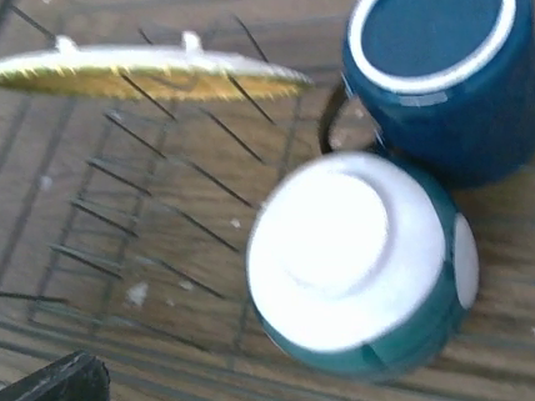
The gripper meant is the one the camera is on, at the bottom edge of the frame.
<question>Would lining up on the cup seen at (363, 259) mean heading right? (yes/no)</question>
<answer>yes</answer>
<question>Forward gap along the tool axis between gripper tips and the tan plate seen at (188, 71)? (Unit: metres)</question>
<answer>0.146 m from the fingertips.</answer>
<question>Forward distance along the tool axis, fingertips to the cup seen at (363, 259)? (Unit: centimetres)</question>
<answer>Close to 10.1 cm.</answer>
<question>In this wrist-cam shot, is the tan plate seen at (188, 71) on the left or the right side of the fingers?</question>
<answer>That's left.</answer>
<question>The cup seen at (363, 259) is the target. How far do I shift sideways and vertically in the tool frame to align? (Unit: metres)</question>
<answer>You'd move 0.011 m right and 0.033 m down.</answer>
